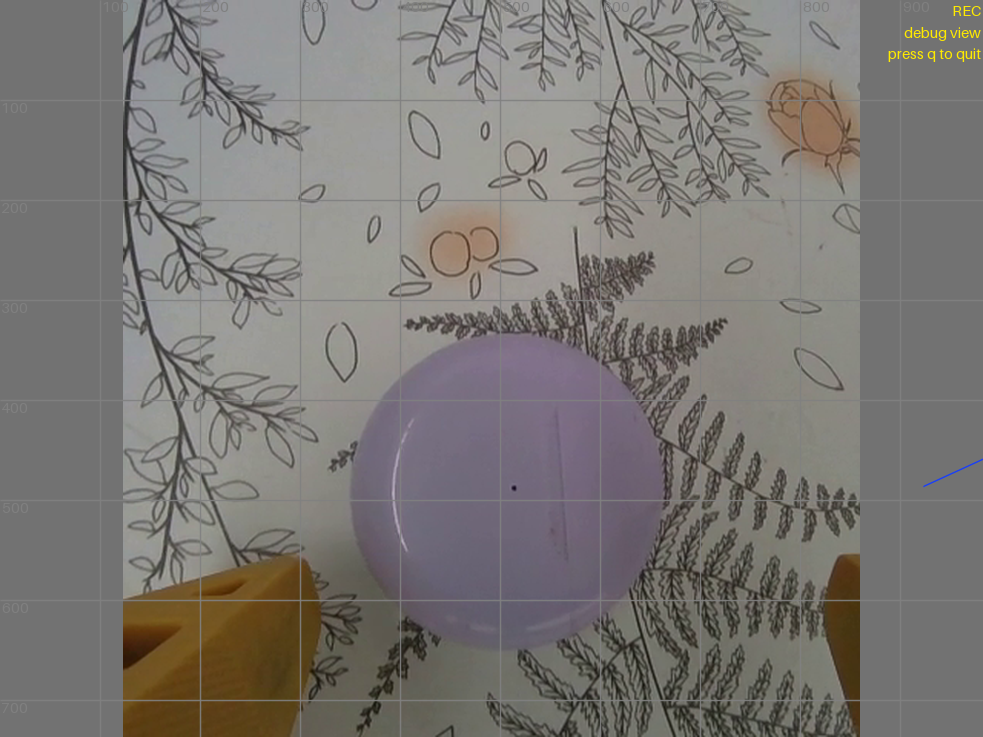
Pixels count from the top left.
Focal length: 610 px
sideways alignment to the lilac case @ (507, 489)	left: 1.0 centimeters
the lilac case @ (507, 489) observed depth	9.3 centimeters
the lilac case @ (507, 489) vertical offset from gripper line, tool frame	up: 1.4 centimeters
